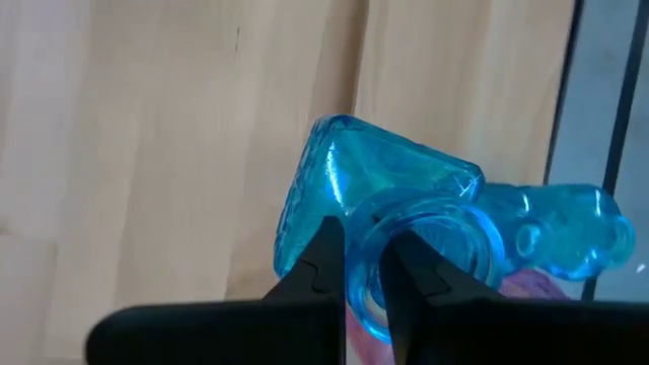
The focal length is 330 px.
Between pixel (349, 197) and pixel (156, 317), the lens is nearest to pixel (156, 317).
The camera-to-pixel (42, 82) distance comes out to two hundred fifty-nine millimetres.
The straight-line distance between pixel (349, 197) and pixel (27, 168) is two hundred eighty-eight millimetres.
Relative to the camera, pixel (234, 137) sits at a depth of two hundred ninety-four millimetres.
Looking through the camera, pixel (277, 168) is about three hundred four millimetres away.
